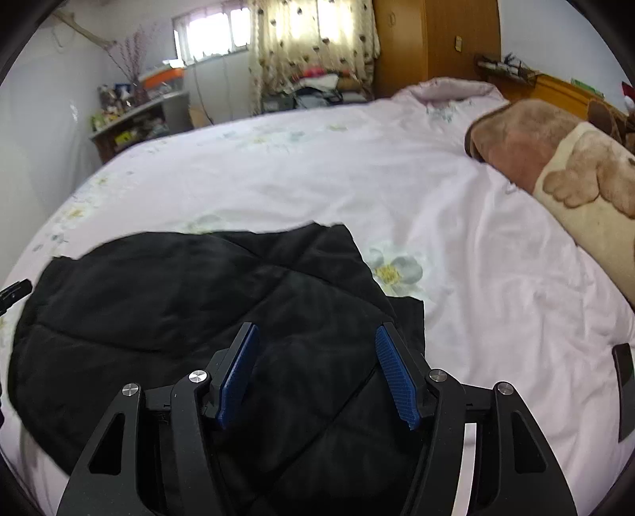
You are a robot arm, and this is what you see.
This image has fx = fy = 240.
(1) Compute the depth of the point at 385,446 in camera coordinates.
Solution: The point at 385,446 sits about 8.9 centimeters away.
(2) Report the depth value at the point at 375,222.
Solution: The point at 375,222 sits about 31.8 centimeters away.
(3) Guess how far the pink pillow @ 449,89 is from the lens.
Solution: I'd say 67.0 centimeters.
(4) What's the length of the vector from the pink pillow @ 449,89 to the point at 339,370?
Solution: My estimate is 106.7 centimeters.
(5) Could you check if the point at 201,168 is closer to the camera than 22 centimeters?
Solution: no
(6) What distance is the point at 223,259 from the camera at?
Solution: The point at 223,259 sits about 17.2 centimeters away.
